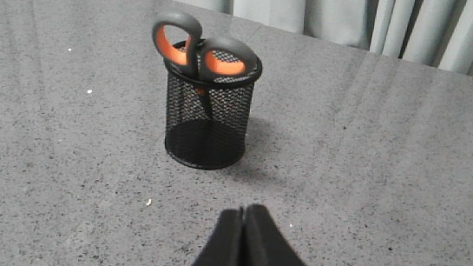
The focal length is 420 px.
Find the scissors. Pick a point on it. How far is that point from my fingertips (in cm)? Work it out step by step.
Where the fingertips would meet: at (249, 238), depth ≈ 11.7 cm
Scissors: at (214, 60), depth ≈ 32.8 cm
Ahead = object depth − fingertip depth = 32.8 − 11.7 = 21.1 cm
Right of the fingertips ≈ -2.5 cm
Down from the fingertips ≈ -8.0 cm
Straight-line distance = √(ahead² + right² + down²) = √(21.1² + (-2.5)² + (-8.0)²) = 22.7 cm
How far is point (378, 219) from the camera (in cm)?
37.7
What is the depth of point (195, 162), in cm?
40.1
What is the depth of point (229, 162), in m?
0.408
